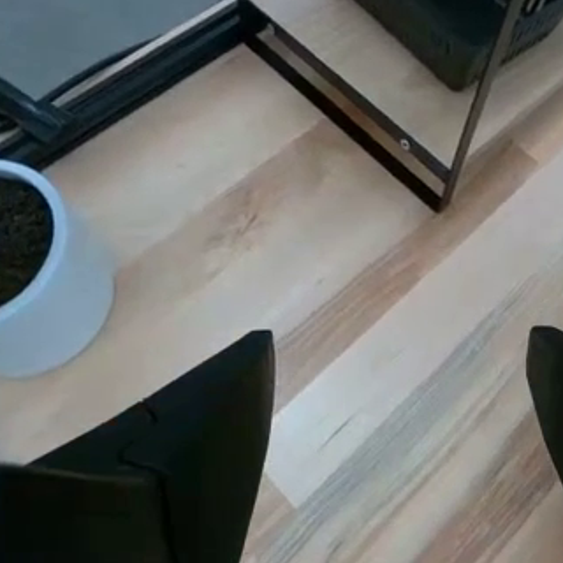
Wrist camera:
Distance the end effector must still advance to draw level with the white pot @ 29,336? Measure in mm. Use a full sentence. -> The remaining forward travel before the fingers are even with the white pot @ 29,336 is 152mm.
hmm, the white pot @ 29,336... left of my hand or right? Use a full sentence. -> To line up with the white pot @ 29,336, the gripper must shift left.
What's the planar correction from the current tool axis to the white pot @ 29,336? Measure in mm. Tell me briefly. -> It's 168mm left and 78mm down.
